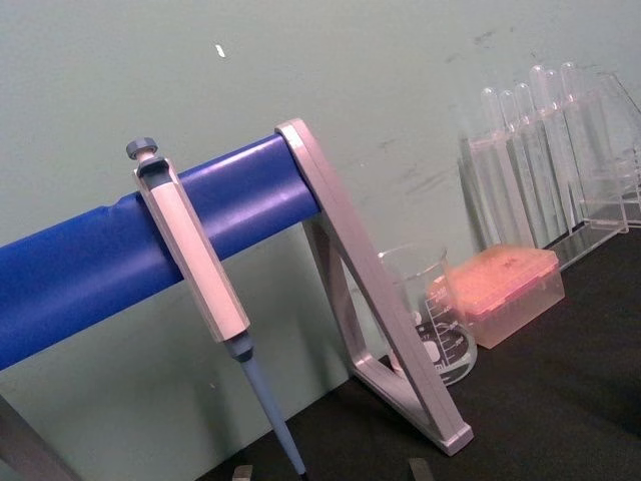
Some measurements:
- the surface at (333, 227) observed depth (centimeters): 31.1
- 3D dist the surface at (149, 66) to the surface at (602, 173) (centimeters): 65.4
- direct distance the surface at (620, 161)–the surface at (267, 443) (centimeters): 65.8
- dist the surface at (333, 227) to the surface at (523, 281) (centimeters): 28.5
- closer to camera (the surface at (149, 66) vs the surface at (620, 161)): surface at (149, 66)
